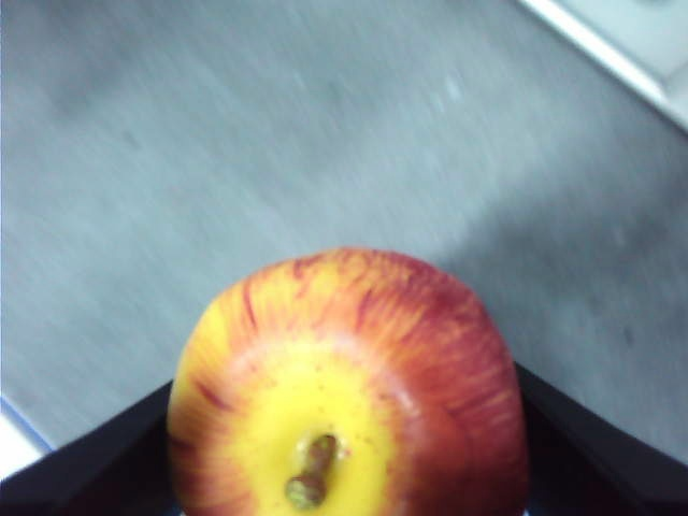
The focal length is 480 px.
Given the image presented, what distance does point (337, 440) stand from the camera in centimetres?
7.5

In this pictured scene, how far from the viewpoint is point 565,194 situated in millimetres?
270

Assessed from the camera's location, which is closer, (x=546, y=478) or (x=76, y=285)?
(x=546, y=478)

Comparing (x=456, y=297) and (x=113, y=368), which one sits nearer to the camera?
(x=456, y=297)

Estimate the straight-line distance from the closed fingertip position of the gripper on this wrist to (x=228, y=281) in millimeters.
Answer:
165

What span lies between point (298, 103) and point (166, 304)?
0.137m

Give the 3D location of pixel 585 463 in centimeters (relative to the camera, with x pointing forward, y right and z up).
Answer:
(7.9, 3.8, -3.4)

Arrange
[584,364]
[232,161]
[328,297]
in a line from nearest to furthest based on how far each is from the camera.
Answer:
[328,297] < [584,364] < [232,161]

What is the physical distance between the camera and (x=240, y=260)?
10.73 inches

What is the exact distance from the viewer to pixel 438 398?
7.2 cm

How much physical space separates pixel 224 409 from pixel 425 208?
0.210m

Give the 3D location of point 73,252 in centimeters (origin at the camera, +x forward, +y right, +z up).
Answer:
(27.7, -15.9, 0.3)

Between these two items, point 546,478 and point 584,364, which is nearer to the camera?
point 546,478

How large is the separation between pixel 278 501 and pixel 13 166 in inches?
11.60

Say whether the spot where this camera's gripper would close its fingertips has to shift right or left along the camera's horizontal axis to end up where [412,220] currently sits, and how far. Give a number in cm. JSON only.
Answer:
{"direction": "right", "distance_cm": 3.2}

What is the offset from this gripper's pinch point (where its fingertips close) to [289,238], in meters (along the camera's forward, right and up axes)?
(0.150, -0.037, 0.040)

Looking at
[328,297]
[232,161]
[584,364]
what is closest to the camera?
[328,297]

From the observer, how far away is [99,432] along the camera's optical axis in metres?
0.086

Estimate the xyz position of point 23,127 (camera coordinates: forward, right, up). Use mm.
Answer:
(287, -195, 76)

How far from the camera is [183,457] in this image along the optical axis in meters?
0.083

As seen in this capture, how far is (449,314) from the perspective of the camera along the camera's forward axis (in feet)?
0.252

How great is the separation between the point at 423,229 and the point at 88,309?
0.192m

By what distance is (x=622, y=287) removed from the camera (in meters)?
0.263

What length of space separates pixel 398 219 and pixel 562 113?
111 mm

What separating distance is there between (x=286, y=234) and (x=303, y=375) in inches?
7.98

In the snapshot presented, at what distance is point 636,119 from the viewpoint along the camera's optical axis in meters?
0.273

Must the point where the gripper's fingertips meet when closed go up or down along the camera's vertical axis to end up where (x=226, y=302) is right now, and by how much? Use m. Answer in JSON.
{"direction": "up", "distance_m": 0.022}
